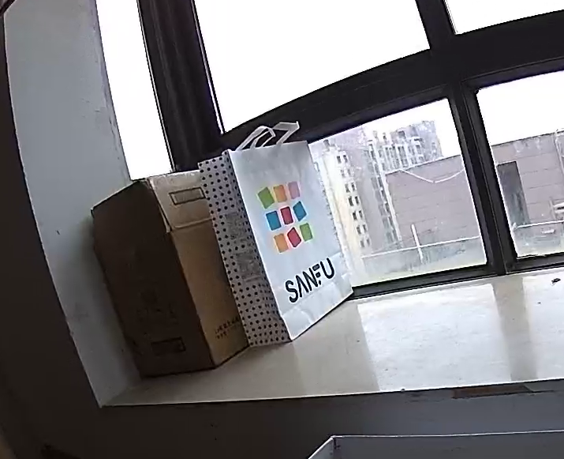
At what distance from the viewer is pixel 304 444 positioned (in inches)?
24.93

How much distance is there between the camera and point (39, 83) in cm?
100.5

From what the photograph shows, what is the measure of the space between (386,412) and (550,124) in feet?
2.362

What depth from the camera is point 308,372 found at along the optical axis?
724mm

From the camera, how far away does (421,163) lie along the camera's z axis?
1.081 meters

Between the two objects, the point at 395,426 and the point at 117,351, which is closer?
the point at 395,426

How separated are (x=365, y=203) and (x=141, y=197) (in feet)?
1.760

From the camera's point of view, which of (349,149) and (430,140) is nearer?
(430,140)

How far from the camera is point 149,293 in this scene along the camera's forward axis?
38.62 inches

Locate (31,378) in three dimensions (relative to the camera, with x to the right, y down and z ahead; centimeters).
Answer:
(-69.6, 34.3, 114.6)

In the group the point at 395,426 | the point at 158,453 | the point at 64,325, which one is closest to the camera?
the point at 395,426

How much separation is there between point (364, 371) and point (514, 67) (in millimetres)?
699

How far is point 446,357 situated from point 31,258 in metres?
0.883

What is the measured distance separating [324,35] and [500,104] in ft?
1.544

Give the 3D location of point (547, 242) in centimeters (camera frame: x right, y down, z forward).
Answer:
(56.6, 0.9, 93.9)

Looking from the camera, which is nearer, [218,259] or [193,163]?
[218,259]

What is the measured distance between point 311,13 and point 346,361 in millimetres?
894

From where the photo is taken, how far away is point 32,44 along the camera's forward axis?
3.268ft

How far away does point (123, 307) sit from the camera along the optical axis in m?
1.032

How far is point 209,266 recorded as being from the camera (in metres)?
0.980

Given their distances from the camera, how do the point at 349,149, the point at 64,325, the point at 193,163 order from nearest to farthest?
the point at 64,325 < the point at 349,149 < the point at 193,163

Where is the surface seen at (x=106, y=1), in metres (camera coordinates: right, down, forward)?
(-0.531, -0.679, 1.242)

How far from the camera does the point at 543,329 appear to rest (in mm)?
574
